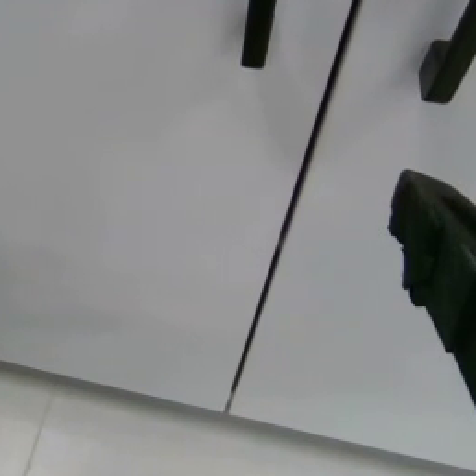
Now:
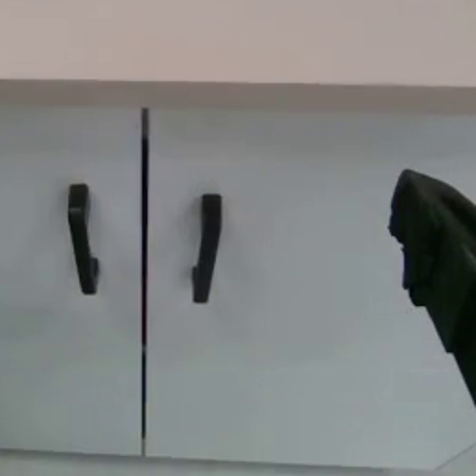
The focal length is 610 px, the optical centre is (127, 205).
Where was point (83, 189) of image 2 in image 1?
out of view
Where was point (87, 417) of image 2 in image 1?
[168, 341]
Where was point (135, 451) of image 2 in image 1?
[217, 406]
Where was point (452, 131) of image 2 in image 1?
out of view
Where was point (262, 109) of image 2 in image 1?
out of view
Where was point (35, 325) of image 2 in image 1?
[144, 153]
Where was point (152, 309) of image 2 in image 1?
[332, 134]
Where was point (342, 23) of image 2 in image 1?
out of view
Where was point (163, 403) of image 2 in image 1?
[280, 330]
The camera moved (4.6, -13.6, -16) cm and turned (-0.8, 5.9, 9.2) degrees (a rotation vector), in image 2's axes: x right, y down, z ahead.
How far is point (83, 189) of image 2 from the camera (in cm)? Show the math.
Match in image 1: out of view, so can't triangulate
Depth by eye ≈ 36.0 cm
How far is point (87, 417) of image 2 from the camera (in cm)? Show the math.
Match in image 1: (168, 341)
Lens distortion: small
With the camera's turn undone = (168, 341) rotated by (0.8, -5.9, -9.2) degrees = (126, 328)
Disparity in y = 328 - 417 = -89 px
Pixels from centre = 328 - 205 = 123 px
Depth = (focal length · move down - pixels from centre · move ahead) / disparity = (610 · (-13.6) - 123 · (-16)) / (-89) = (-8296 - (-1968)) / (-89) = -6328 / (-89) = 71.1 cm
